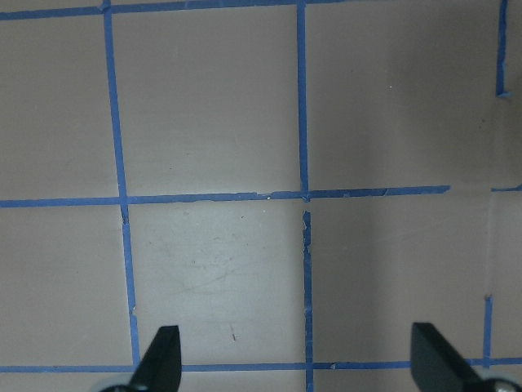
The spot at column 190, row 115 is 0.0 centimeters above the table.
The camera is 48.5 centimeters above the table.
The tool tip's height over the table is 33.4 centimeters.
